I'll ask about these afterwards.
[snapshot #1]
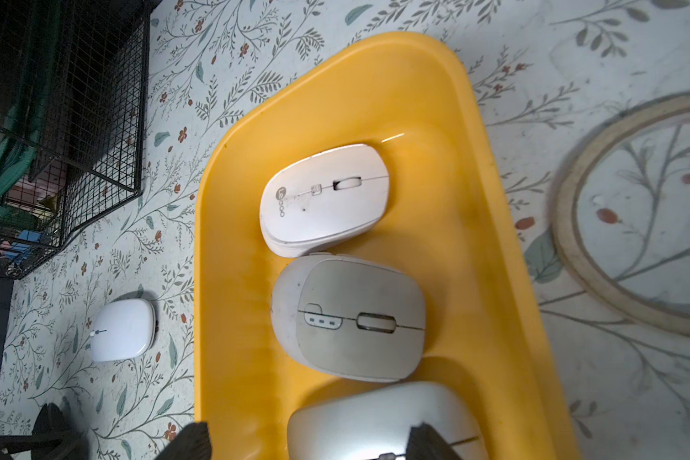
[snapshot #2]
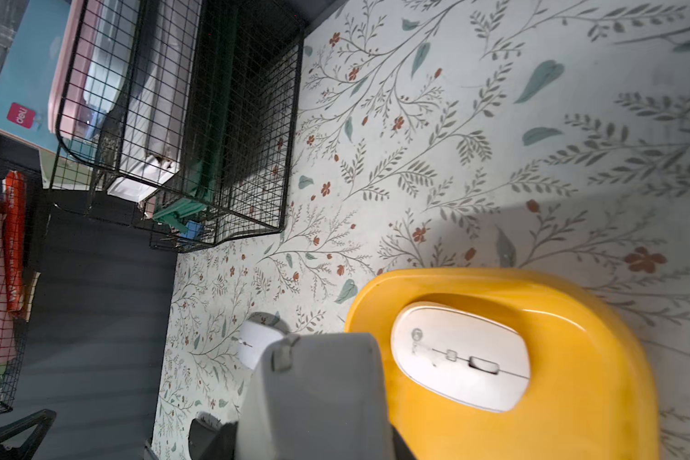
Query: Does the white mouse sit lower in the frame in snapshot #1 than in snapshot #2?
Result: no
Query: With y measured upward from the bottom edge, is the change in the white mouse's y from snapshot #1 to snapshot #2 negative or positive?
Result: negative
